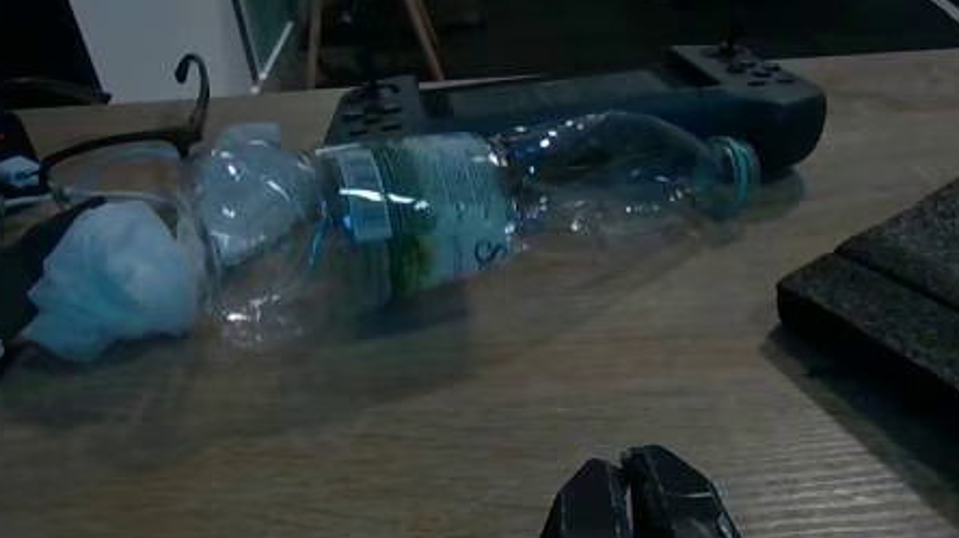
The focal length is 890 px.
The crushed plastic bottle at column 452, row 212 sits 28 centimeters from the camera.
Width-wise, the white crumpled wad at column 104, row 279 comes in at 6 centimeters.
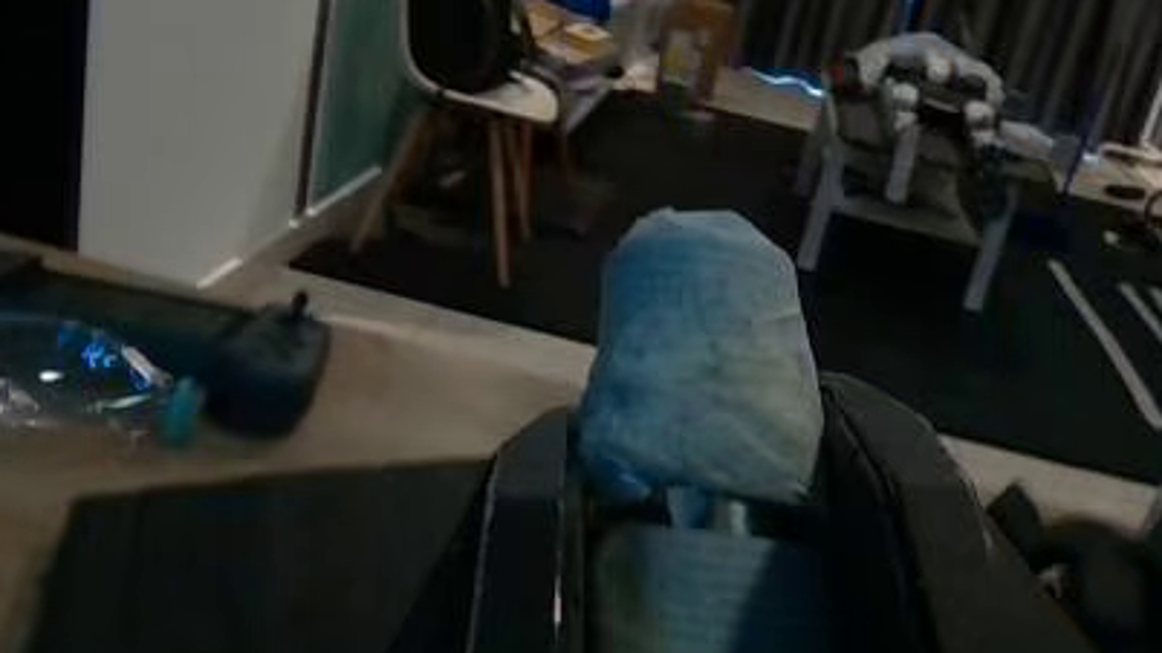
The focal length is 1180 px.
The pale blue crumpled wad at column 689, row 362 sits 10 centimeters from the camera.
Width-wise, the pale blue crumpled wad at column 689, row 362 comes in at 2 centimeters.
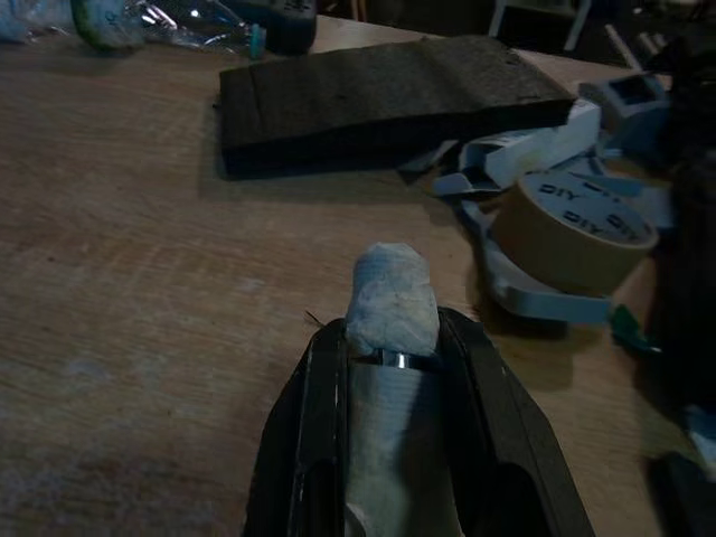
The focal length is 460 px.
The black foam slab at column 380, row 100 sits 29 centimeters from the camera.
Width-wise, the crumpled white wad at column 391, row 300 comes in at 2 centimeters.
